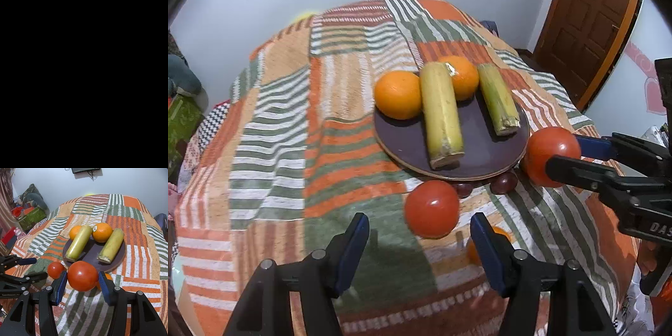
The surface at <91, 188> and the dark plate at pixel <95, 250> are 46 inches apart.
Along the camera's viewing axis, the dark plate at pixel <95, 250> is 9 inches out.
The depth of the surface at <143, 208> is 14 inches.
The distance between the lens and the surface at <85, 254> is 9 inches.
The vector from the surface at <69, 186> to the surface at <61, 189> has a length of 6 inches.
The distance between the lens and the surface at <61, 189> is 39 inches.
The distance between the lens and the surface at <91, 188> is 36 inches.
